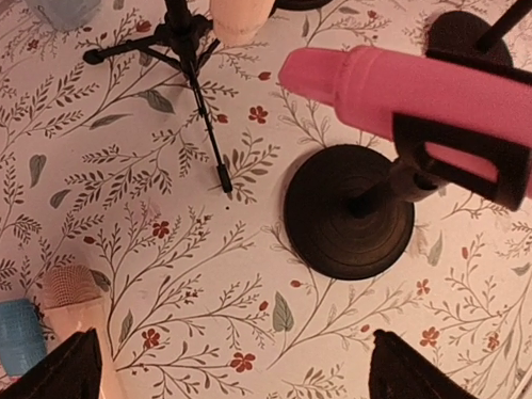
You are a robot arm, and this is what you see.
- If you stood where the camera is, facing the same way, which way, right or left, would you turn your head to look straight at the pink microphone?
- right
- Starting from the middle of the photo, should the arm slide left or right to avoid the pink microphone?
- left
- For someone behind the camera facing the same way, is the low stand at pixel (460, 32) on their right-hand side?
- yes
